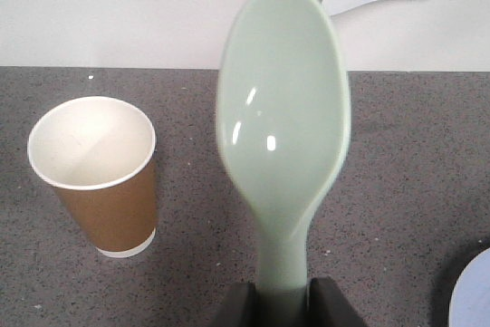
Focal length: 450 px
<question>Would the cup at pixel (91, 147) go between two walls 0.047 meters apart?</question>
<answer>no</answer>
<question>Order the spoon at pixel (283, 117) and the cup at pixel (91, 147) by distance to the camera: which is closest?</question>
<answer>the spoon</answer>
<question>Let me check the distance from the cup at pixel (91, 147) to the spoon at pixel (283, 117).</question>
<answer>11.8 inches</answer>
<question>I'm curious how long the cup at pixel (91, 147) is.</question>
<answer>5.0 inches</answer>
